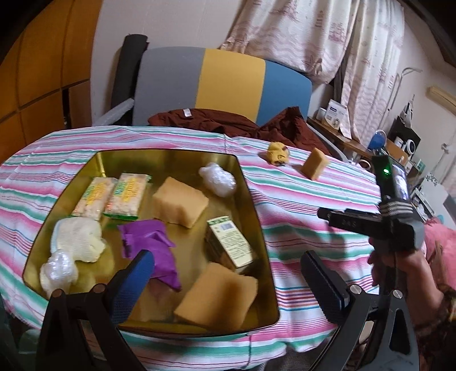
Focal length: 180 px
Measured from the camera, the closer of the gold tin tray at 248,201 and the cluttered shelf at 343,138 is the gold tin tray.
